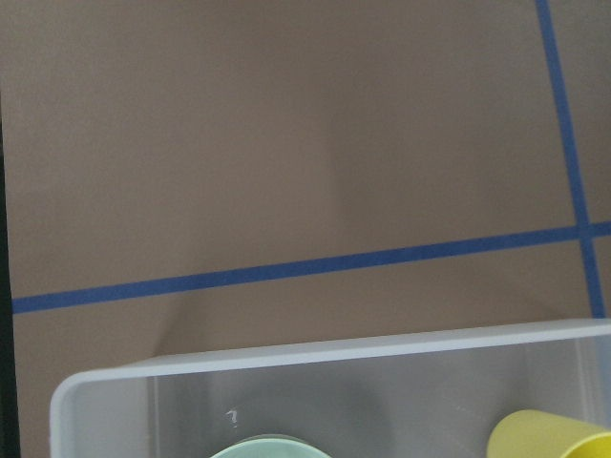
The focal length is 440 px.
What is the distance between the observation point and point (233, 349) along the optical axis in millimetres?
320

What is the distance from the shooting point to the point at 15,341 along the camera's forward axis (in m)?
0.316

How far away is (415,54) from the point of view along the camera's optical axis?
0.357 metres

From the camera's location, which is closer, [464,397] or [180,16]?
[464,397]

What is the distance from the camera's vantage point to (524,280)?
33.5cm

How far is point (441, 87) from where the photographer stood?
1.163ft

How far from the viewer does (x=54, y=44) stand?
347mm

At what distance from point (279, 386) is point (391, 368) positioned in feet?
0.269

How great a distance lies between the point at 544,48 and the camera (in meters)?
0.363

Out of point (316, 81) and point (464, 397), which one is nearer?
point (464, 397)

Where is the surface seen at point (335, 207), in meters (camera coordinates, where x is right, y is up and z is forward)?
(0.023, 0.018, 0.337)

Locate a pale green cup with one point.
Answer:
(272,447)

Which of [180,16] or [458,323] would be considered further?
[180,16]

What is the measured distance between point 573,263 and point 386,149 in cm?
16.7

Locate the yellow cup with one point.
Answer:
[549,438]

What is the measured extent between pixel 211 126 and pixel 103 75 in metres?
0.094

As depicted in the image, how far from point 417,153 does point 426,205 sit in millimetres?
42

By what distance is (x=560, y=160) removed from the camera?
1.148 ft

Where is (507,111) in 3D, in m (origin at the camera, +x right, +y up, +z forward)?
(0.161, 0.096, 0.354)
